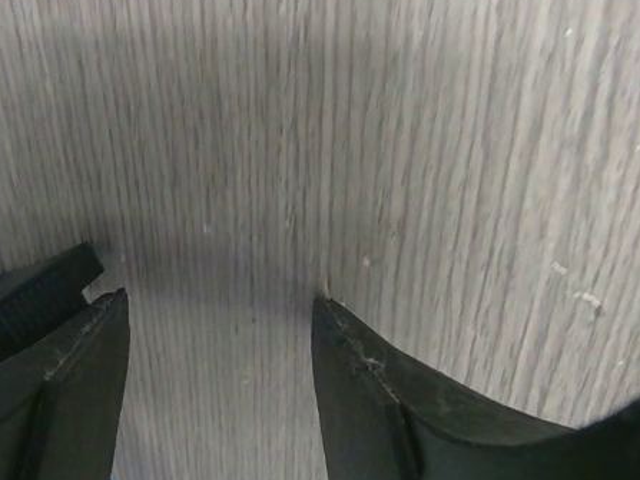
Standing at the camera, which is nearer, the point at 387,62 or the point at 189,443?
the point at 387,62

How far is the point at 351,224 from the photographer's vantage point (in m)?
0.141

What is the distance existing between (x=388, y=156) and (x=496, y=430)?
0.074 meters

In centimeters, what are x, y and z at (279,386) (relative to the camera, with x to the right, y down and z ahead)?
(-1.1, 3.9, 16.5)

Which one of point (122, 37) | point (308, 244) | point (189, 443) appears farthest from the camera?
point (189, 443)

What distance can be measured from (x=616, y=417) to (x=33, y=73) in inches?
4.94

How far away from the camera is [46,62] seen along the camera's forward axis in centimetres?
12.5

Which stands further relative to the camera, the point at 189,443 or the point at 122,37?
the point at 189,443

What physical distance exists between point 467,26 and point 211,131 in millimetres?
55

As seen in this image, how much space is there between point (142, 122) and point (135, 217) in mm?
24

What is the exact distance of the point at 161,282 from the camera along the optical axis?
0.494 ft

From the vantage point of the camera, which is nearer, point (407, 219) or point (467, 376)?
point (407, 219)

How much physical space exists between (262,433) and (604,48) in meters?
0.124

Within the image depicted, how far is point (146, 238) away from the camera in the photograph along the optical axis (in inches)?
5.70

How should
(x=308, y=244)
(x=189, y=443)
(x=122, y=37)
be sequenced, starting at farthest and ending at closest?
1. (x=189, y=443)
2. (x=308, y=244)
3. (x=122, y=37)

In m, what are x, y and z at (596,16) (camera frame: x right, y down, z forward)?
(0.049, -0.041, 0.120)

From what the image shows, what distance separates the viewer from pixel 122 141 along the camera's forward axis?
133mm

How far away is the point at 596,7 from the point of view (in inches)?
4.69

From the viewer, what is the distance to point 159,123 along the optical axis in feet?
0.430

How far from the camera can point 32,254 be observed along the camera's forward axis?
0.148m

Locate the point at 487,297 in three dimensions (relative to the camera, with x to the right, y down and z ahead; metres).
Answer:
(0.038, 0.013, 0.149)

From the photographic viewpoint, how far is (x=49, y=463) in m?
0.077

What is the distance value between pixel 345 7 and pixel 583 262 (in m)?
0.076
